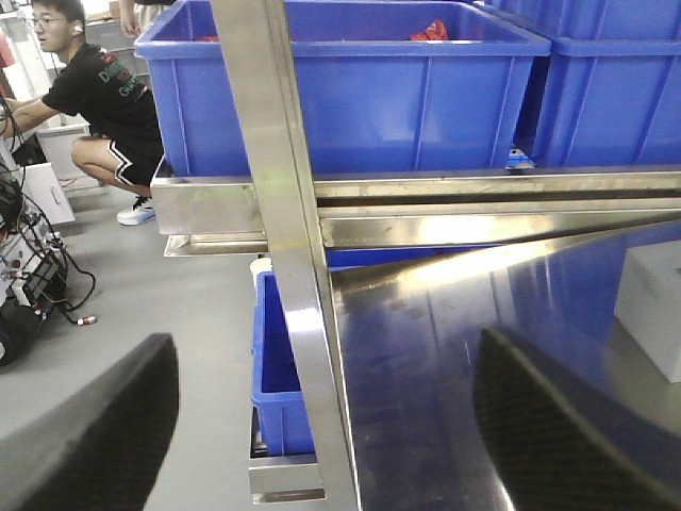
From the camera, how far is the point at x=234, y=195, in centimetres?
62.3
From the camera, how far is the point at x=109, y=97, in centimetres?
213.1
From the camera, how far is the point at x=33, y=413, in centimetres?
154.2
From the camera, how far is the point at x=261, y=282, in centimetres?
112.4
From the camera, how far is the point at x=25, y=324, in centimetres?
175.8
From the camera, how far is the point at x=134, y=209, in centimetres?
246.9
